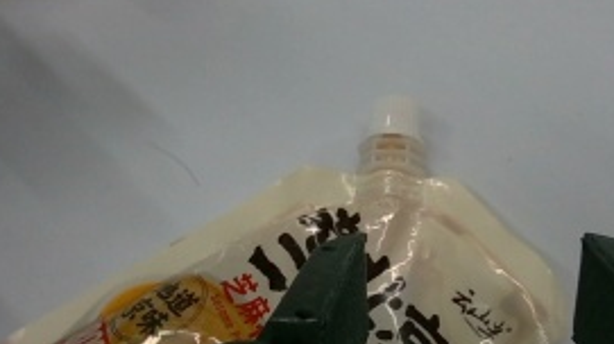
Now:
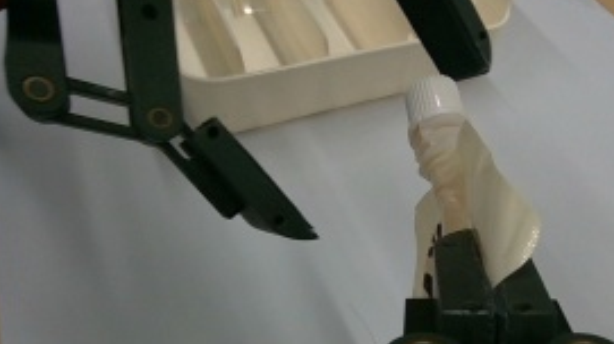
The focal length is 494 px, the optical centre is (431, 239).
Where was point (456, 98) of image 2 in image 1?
moved
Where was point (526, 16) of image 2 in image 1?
out of view
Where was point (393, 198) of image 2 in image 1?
[184, 4]
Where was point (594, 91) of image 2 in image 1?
out of view
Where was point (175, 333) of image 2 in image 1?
out of view
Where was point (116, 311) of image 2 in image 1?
out of view
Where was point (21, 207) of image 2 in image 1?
out of view
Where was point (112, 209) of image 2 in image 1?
out of view
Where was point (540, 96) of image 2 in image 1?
out of view
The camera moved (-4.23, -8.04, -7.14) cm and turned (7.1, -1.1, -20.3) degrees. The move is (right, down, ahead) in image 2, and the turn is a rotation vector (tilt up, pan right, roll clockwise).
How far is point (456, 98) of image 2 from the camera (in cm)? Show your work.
Same point in image 1: it moved, so can't triangulate
Depth by eye ≈ 14.0 cm
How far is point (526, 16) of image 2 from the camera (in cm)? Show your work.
Same point in image 1: out of view, so can't triangulate
Depth by eye ≈ 43.8 cm
